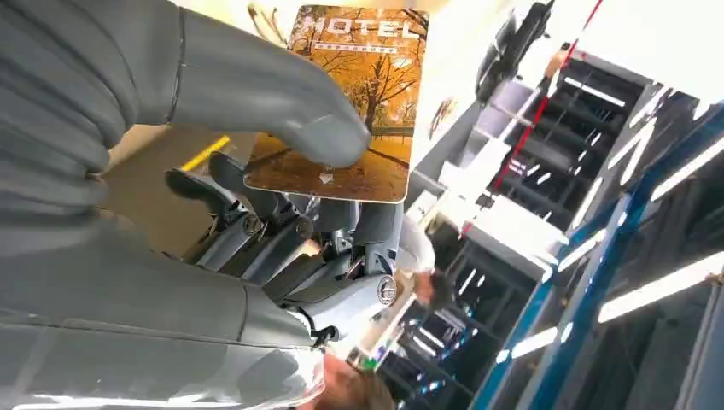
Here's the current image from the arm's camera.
(1) Which is more close to camera, the spot at 189,231 or the spot at 388,337? Reply in plain English.
Solution: I'd say the spot at 189,231.
(2) What's the z-distance of the spot at 166,226 from the camera? Reply in plain English.
Solution: 15.3 in or so.
(3) Can you estimate how far the spot at 189,231 is from the spot at 145,139? Reply in plain English.
Solution: Straight line: 8.4 in.
(4) Is the spot at 145,139 more remote from the camera than the spot at 378,344?
Solution: nope
(5) Find out if the spot at 422,140 is farther than 40 in from the camera
Solution: nope
(6) How far away from the viewer does the spot at 505,68 sit? Reply in plain English.
Solution: Depth: 29.5 in.
